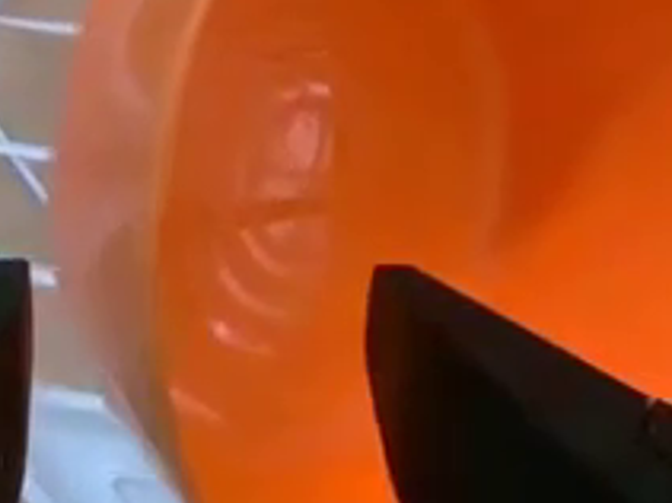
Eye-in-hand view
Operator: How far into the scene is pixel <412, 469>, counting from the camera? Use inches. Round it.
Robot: approximately 4 in
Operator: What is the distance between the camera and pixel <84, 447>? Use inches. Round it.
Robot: approximately 8 in
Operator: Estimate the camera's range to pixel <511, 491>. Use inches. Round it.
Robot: approximately 3 in
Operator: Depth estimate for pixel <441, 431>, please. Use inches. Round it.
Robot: approximately 4 in
